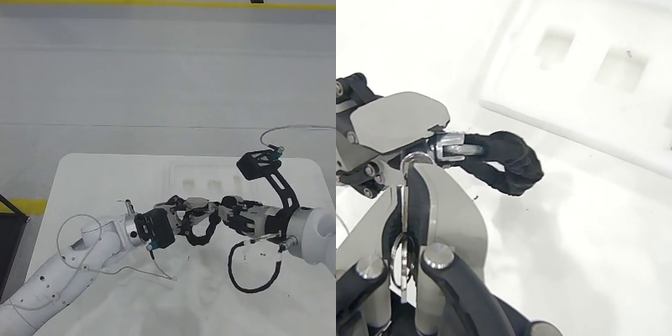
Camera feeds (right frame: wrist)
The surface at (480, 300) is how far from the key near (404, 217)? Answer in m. 0.050 m
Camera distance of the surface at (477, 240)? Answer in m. 0.097 m
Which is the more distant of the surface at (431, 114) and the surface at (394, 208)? The surface at (431, 114)
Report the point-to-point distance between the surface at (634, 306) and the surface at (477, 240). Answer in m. 0.416 m
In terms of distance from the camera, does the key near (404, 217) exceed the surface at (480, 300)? Yes
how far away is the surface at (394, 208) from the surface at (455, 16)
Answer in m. 0.488 m
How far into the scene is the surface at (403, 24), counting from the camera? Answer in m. 0.514 m
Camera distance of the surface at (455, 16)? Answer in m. 0.504 m
